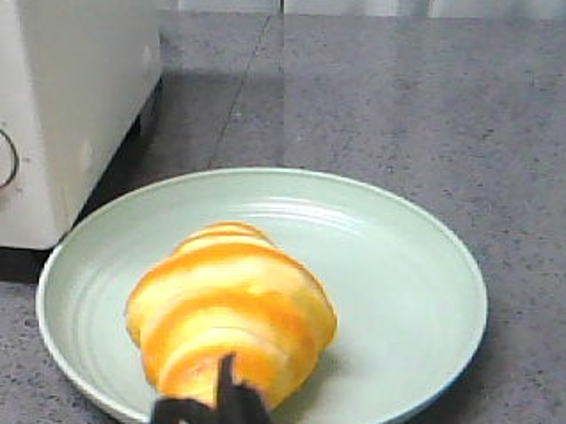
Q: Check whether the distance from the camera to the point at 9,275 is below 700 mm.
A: yes
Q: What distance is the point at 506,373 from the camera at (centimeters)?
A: Close to 38.1 cm.
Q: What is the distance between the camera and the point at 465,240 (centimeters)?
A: Roughly 46.7 cm from the viewpoint.
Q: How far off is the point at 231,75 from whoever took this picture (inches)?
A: Estimated at 25.4 in.
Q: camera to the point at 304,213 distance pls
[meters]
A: It's roughly 0.461 m from the lens.
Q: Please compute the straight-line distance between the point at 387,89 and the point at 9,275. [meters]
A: ~0.308 m
